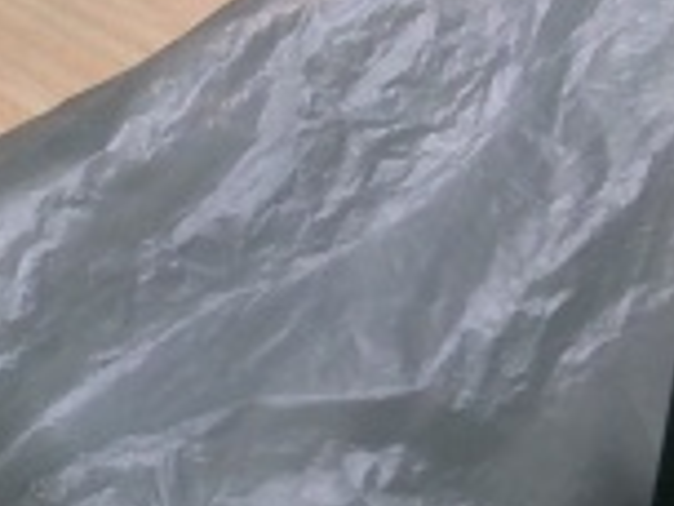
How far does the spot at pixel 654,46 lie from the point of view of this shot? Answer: 15.1 centimeters or so.
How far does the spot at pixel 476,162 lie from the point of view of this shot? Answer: 13.5 centimeters or so.
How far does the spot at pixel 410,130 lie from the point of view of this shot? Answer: 13.7 centimeters or so.
